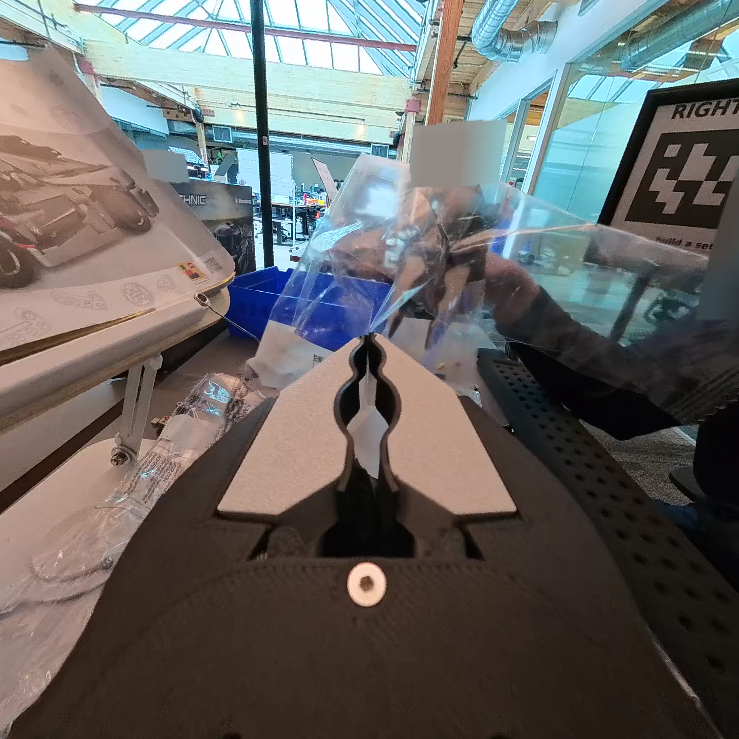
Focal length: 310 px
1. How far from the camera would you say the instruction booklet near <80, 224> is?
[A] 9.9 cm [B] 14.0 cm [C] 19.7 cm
[C]
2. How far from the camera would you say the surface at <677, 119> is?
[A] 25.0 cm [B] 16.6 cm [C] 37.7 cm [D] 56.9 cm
[D]
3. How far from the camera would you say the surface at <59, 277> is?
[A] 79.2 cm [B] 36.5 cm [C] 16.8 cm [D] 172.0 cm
[C]
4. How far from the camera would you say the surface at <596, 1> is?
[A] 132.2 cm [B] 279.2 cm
[B]
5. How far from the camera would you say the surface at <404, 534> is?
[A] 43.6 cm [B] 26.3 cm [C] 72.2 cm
[B]
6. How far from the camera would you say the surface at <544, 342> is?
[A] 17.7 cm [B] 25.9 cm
[B]
